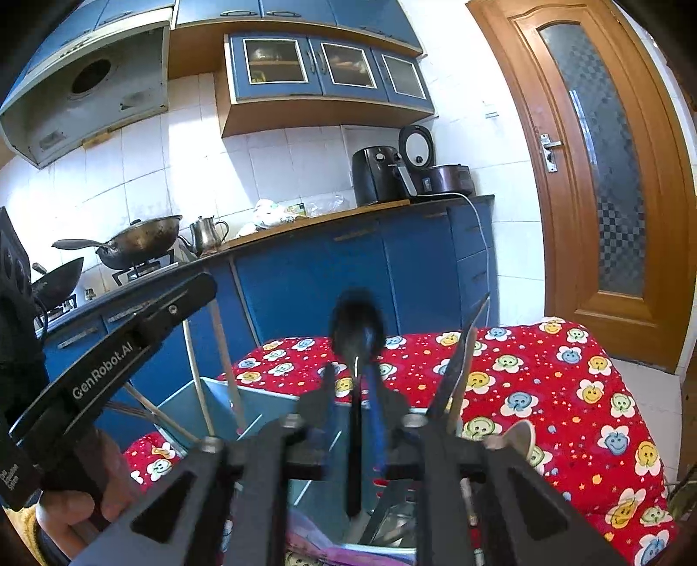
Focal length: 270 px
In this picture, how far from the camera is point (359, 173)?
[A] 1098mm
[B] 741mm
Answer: A
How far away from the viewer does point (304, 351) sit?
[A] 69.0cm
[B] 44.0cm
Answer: B
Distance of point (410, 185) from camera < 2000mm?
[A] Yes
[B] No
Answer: A
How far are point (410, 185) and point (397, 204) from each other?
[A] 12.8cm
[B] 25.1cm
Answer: B
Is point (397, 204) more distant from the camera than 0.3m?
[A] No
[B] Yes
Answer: B
